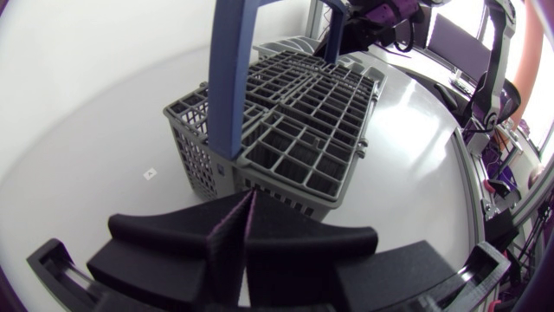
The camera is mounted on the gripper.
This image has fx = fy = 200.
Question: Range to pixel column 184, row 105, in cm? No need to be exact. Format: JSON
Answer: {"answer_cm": 15}

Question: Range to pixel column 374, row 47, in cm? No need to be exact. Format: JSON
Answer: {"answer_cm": 111}

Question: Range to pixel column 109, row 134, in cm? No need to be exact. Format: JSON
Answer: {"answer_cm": 28}

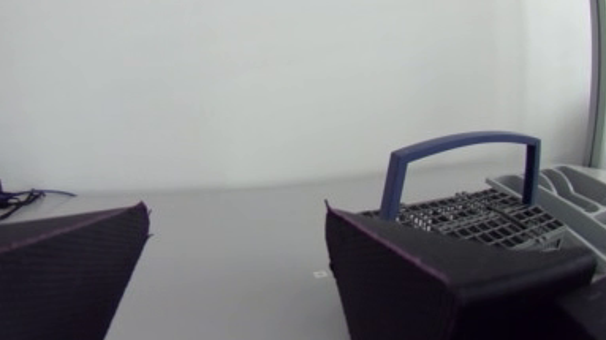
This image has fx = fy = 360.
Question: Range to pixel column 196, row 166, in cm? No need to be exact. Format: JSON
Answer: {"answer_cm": 80}

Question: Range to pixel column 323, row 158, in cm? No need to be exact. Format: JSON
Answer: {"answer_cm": 87}

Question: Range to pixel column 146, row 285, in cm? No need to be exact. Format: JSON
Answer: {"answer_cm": 44}

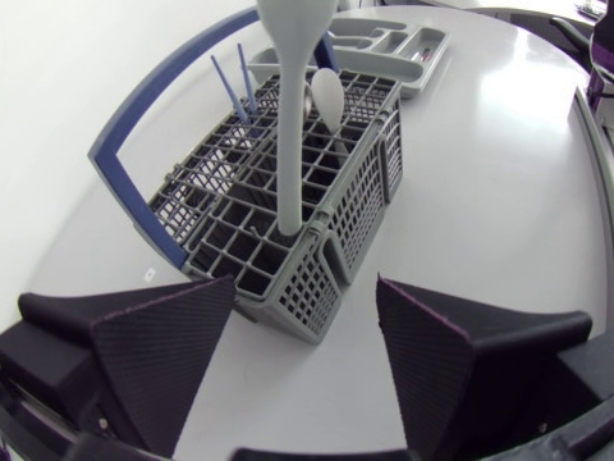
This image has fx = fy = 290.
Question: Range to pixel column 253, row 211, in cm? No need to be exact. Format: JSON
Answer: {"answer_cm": 17}

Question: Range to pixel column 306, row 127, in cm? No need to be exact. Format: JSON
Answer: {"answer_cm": 21}

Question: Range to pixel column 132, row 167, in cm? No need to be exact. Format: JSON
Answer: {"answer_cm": 51}

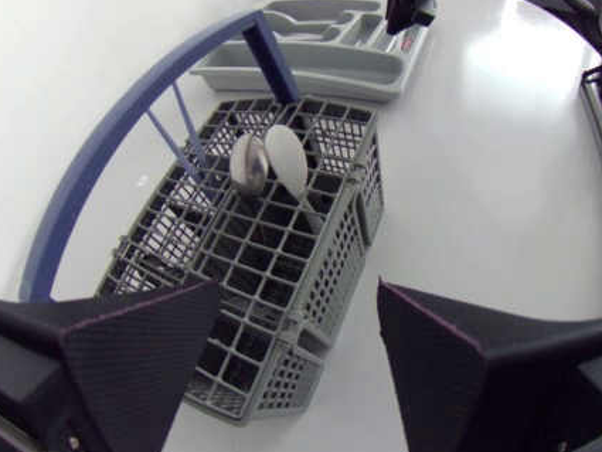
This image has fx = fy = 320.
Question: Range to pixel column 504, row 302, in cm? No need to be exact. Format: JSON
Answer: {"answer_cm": 23}

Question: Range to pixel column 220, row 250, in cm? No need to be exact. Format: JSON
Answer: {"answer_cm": 19}

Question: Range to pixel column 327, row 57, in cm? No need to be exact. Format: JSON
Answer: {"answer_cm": 43}

